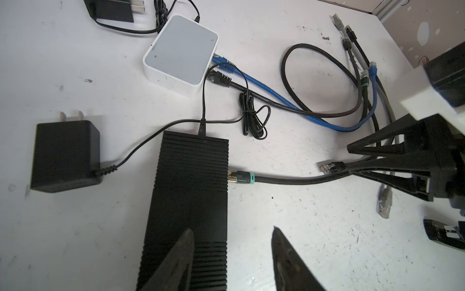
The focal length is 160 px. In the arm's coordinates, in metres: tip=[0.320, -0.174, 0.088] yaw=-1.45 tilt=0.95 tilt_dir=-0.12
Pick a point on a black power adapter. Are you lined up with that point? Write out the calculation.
Black power adapter: pixel (65, 156)
Going straight down, the gripper lands at: (210, 233)
Error right in the image ≈ -0.117 m
Error up in the image ≈ 0.051 m
Image right, in the arm's axes = (cos(yaw), sin(yaw)) = (cos(-1.45), sin(-1.45)) = (0.121, -0.993)
Image up, in the arm's axes = (-sin(yaw), cos(yaw)) = (0.993, 0.121)
Move = error right × image right + error up × image up = -0.117 × (0.121, -0.993) + 0.051 × (0.993, 0.121) = (0.036, 0.122) m
Target = tip + move = (0.320, -0.174) + (0.036, 0.122) = (0.356, -0.052) m
Distance to move = √(0.036² + 0.122²) = 0.127 m
Lined up (within 0.02 m)? 0.127 ≥ 0.02, so no
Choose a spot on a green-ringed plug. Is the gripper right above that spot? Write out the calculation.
Green-ringed plug: pixel (239, 176)
Going straight down, the gripper lands at: (210, 233)
Error right in the image ≈ 0.031 m
Error up in the image ≈ 0.050 m
Image right, in the arm's axes = (cos(yaw), sin(yaw)) = (cos(-1.45), sin(-1.45)) = (0.121, -0.993)
Image up, in the arm's axes = (-sin(yaw), cos(yaw)) = (0.993, 0.121)
Move = error right × image right + error up × image up = 0.031 × (0.121, -0.993) + 0.050 × (0.993, 0.121) = (0.053, -0.025) m
Target = tip + move = (0.320, -0.174) + (0.053, -0.025) = (0.373, -0.199) m
Distance to move = √(0.053² + (-0.025)²) = 0.059 m
Lined up (within 0.02 m)? 0.059 ≥ 0.02, so no
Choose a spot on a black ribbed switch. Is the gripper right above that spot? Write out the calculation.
Black ribbed switch: pixel (191, 188)
Going straight down, the gripper lands at: (210, 233)
Error right in the image ≈ -0.019 m
Error up in the image ≈ 0.034 m
Image right, in the arm's axes = (cos(yaw), sin(yaw)) = (cos(-1.45), sin(-1.45)) = (0.121, -0.993)
Image up, in the arm's axes = (-sin(yaw), cos(yaw)) = (0.993, 0.121)
Move = error right × image right + error up × image up = -0.019 × (0.121, -0.993) + 0.034 × (0.993, 0.121) = (0.031, 0.023) m
Target = tip + move = (0.320, -0.174) + (0.031, 0.023) = (0.351, -0.151) m
Distance to move = √(0.031² + 0.023²) = 0.039 m
Lined up (within 0.02 m)? 0.039 ≥ 0.02, so no
